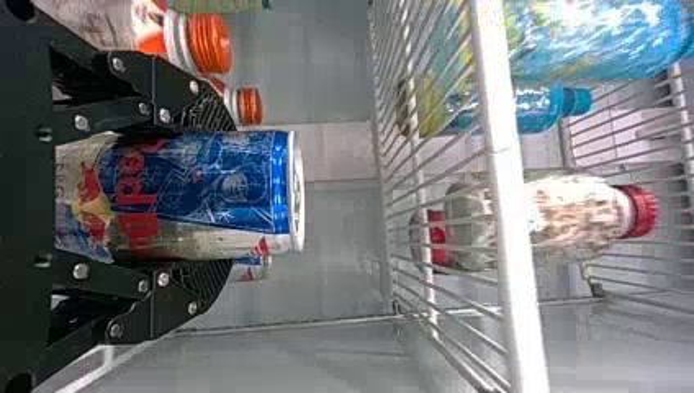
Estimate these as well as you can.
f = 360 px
From this vantage point, how far off is the point at (315,176)? Use inches.
19.5

How far is the point at (315,176) away from the point at (423,351)? Use inches.
10.5

What's the camera's distance to the point at (347,141)? Use inches.
19.8

Distance between the point at (360,243) and the point at (346,148) please
Use inches.
5.3

